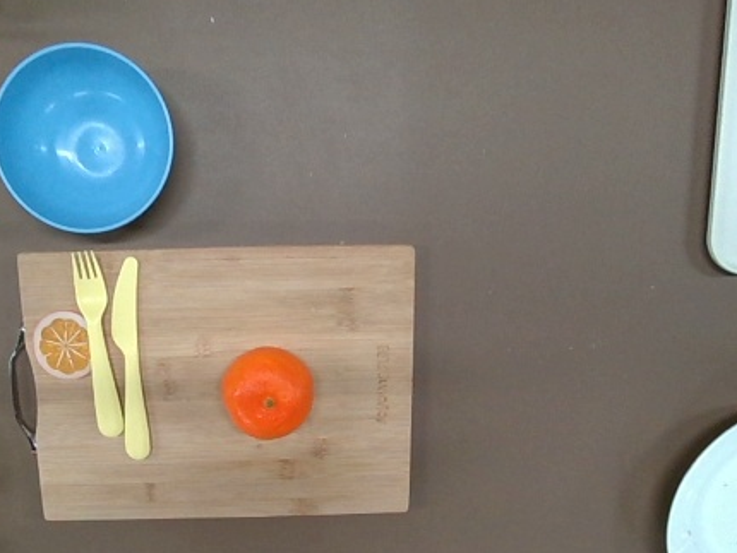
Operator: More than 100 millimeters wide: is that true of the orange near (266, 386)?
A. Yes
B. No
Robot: B. No
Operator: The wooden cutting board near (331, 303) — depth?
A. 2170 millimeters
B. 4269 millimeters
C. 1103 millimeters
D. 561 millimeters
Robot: D. 561 millimeters
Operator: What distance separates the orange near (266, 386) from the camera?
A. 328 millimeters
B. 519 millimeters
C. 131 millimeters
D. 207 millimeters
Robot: B. 519 millimeters
